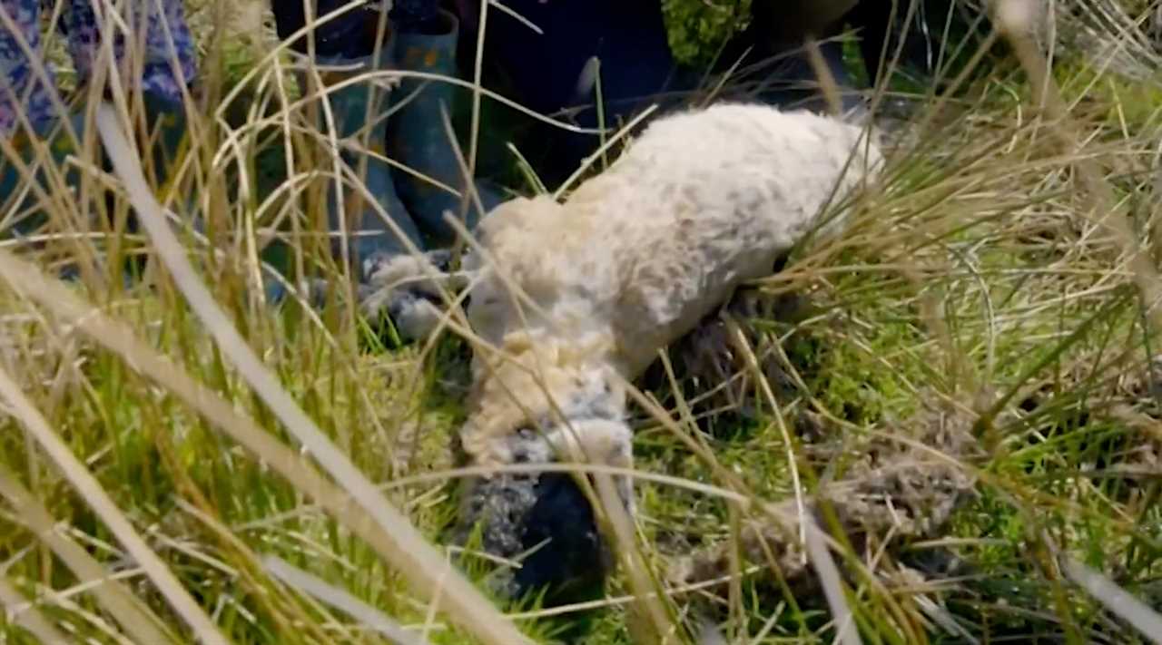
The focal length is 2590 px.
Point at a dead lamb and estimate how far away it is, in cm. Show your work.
Pixel: (623, 302)
Endpoints: (463, 529), (770, 107)
Span in pixels = √((770 - 463)² + (529 - 107)²) = 522 px
Real span ≈ 46.6 cm
Depth = focal length × real span / span in pixels = 2590 × 46.6 / 522 = 231.2 cm
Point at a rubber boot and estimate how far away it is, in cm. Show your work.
Pixel: (376, 173)
Endpoints: (357, 59), (366, 276)
Span in pixels = √((366 - 357)² + (276 - 59)²) = 217 px
Real span ≈ 21.7 cm
Depth = focal length × real span / span in pixels = 2590 × 21.7 / 217 = 259.0 cm
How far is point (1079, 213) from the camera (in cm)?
256.3
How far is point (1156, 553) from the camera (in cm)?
209.5
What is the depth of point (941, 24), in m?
3.173
